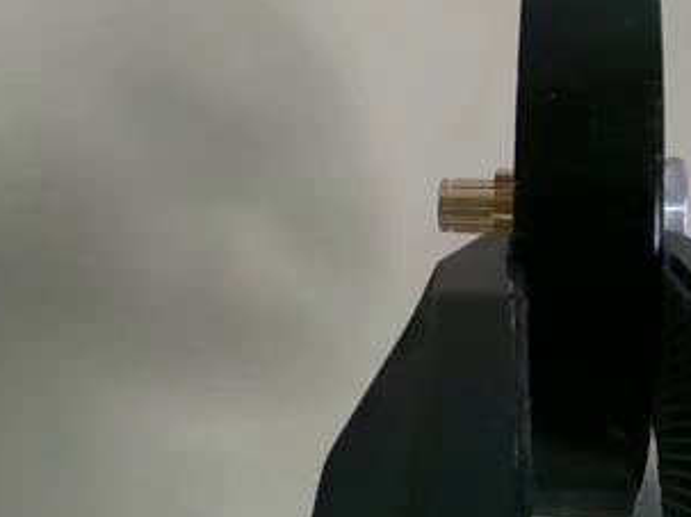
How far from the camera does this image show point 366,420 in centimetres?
6.9

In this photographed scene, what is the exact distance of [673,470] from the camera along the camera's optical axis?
78 millimetres

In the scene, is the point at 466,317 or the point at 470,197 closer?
the point at 466,317

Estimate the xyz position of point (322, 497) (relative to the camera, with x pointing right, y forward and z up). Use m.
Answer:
(-0.001, 0.066, -0.017)

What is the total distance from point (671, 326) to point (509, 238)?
1.7 cm

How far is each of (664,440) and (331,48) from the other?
0.440ft

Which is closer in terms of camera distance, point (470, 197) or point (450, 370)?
point (450, 370)

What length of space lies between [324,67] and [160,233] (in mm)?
64

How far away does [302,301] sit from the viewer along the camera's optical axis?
0.16 m

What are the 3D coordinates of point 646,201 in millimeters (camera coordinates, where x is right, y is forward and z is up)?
(28, 79, 5)

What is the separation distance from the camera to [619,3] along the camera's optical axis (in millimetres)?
85

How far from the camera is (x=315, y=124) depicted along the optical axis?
18.3 centimetres

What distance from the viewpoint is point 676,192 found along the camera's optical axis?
9.1cm

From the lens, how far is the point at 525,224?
0.266 feet

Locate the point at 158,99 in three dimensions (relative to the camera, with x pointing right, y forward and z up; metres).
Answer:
(-0.031, 0.154, 0.027)

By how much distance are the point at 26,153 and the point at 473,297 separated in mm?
83

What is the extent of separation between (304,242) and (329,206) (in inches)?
0.48

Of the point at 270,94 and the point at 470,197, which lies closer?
the point at 470,197

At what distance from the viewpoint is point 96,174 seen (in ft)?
0.46

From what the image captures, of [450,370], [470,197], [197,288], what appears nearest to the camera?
[450,370]

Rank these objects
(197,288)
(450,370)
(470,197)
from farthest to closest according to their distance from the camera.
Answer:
1. (197,288)
2. (470,197)
3. (450,370)

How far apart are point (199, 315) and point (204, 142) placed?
0.03m

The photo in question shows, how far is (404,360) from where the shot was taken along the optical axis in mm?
72
